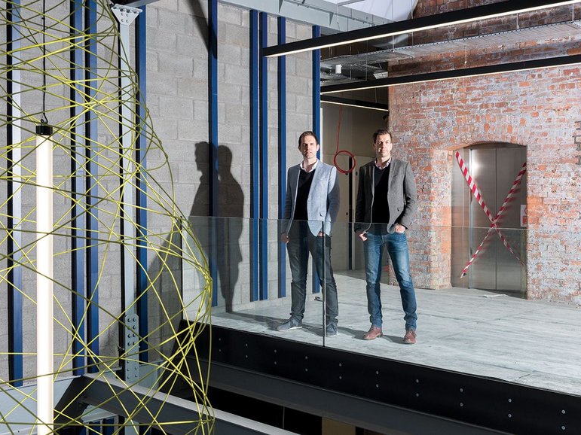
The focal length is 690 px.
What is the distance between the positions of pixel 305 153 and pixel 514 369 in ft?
7.87

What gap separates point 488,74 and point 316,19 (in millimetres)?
2212

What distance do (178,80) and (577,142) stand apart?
453 cm

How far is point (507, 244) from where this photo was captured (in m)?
4.18

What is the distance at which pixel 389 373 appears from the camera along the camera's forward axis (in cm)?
469

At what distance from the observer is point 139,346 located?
19.8ft

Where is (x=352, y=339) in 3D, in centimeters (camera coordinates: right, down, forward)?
(44, 87, 495)

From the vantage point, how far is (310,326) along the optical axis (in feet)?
17.1

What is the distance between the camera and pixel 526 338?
4.10 metres

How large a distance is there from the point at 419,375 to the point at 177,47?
3643mm

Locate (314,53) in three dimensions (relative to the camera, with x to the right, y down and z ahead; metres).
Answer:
(0.26, -1.79, 7.56)

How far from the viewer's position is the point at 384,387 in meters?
4.73

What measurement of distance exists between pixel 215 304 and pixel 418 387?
2036 millimetres

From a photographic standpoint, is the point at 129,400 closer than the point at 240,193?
Yes

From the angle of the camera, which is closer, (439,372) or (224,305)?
(439,372)

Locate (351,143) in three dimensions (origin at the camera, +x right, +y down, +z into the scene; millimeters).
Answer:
(1062, -1292, 12078)

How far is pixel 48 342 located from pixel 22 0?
4693mm

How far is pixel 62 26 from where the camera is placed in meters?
5.38

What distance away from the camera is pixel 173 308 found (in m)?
6.11

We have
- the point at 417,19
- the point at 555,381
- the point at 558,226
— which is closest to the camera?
the point at 555,381

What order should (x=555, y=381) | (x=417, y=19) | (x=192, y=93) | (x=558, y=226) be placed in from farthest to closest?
(x=558, y=226) → (x=192, y=93) → (x=417, y=19) → (x=555, y=381)

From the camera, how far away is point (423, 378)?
451 cm

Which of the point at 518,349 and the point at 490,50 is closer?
the point at 518,349
